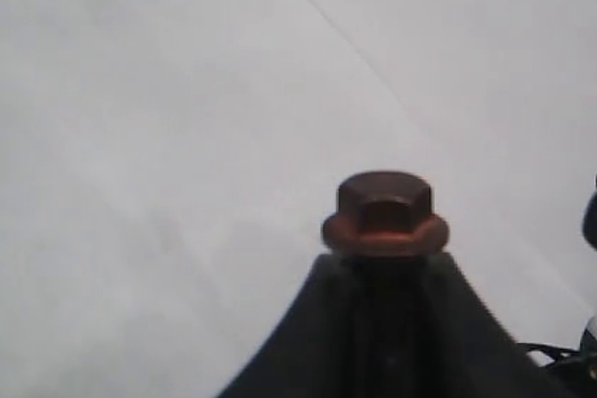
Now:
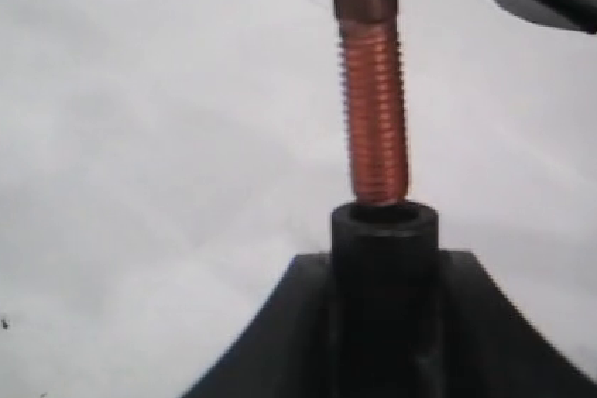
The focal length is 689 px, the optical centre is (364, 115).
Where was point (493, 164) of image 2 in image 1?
[475, 239]
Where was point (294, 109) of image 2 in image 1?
[294, 132]
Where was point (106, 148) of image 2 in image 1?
[98, 124]
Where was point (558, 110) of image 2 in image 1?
[552, 202]
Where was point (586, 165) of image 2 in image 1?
[565, 264]
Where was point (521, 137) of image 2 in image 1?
[508, 218]
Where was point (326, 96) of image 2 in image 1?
[328, 127]
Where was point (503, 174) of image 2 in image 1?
[482, 251]
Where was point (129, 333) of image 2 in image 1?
[73, 327]
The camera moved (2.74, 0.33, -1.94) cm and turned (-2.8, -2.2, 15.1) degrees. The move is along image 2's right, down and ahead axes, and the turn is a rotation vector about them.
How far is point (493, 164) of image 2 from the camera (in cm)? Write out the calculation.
Same point in image 1: (475, 239)
Lens distortion: small
With the camera's turn undone = (475, 239) rotated by (2.8, 2.2, -15.1) degrees = (525, 169)
Shift in x = 525 - 493 = 32 px
Pixels from centre = 525 - 364 = 161 px
Depth = (focal length * move right - pixels from centre * move ahead) / shift = (689 * 2.74 - 161 * (-1.94)) / 32 = (1887.86 - (-312.34)) / 32 = 2200.2 / 32 = 68.8 cm
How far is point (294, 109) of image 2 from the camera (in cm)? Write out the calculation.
Same point in image 1: (294, 132)
Lens distortion: small
With the camera's turn undone = (294, 132) rotated by (2.8, 2.2, -15.1) degrees = (323, 113)
Shift in x = 323 - 294 = 29 px
Pixels from centre = 323 - 364 = -41 px
Depth = (focal length * move right - pixels from centre * move ahead) / shift = (689 * 2.74 - (-41) * (-1.94)) / 29 = (1887.86 - 79.54) / 29 = 1808.32 / 29 = 62.4 cm
